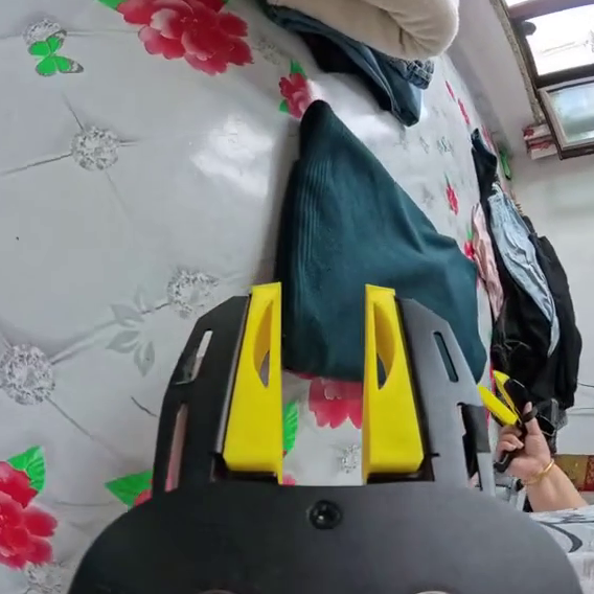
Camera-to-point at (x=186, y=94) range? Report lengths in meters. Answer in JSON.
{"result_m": 0.207}
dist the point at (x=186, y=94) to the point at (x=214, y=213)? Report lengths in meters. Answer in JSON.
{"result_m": 0.111}
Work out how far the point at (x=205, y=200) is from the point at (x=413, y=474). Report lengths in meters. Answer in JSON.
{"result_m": 0.220}
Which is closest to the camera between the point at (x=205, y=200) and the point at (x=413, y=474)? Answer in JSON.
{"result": "point at (x=413, y=474)"}
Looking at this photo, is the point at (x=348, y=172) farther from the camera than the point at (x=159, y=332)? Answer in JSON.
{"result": true}
